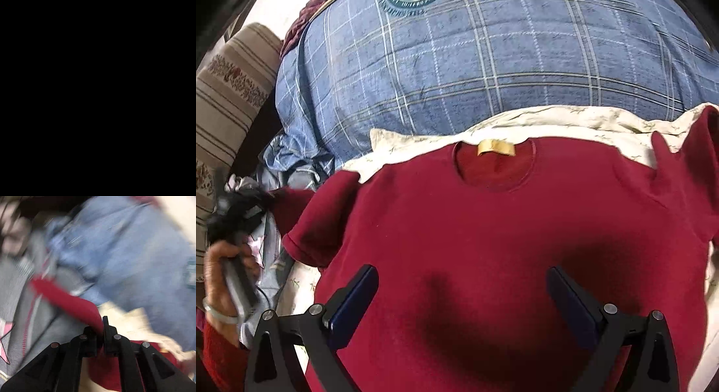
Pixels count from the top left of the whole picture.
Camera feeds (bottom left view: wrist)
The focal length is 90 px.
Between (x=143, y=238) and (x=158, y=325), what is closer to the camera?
(x=143, y=238)

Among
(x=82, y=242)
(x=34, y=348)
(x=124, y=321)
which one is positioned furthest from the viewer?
(x=124, y=321)

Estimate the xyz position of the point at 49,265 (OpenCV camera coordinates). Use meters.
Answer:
(-0.105, -0.061, 0.175)

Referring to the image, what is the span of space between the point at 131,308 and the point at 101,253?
0.611ft

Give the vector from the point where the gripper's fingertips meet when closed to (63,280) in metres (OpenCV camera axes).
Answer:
(-0.081, -0.069, 0.073)

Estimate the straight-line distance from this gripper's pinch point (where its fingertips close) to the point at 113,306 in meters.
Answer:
0.159

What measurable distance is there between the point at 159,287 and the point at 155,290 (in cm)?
2.1

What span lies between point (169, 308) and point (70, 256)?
35.9 centimetres

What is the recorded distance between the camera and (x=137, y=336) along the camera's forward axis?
9.55 inches

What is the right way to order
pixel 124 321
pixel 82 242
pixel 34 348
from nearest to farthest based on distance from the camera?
pixel 34 348 → pixel 82 242 → pixel 124 321

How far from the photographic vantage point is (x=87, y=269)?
23.6 cm

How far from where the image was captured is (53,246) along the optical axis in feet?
0.598

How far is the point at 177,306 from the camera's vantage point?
0.847 feet

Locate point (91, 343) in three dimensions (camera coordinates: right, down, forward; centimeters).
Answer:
(-0.6, 4.1, 7.0)

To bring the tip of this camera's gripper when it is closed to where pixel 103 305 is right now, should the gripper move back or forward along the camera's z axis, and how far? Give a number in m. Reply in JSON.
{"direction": "forward", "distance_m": 0.139}

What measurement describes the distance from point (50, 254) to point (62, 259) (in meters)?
0.033

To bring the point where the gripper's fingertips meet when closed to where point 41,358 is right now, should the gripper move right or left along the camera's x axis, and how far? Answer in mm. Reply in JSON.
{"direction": "left", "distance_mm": 42}

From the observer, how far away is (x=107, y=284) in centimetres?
27.1

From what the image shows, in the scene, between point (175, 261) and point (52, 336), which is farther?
point (175, 261)

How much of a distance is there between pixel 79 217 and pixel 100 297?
27.9cm

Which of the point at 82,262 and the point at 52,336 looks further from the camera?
the point at 82,262

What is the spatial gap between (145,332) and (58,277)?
0.298 m

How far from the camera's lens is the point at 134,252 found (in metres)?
0.238

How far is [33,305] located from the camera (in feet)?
0.431

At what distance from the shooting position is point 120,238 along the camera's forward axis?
23.7 cm

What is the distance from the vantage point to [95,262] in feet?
0.774

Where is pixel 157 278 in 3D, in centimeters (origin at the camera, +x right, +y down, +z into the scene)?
(18.4, -5.0, 24.7)
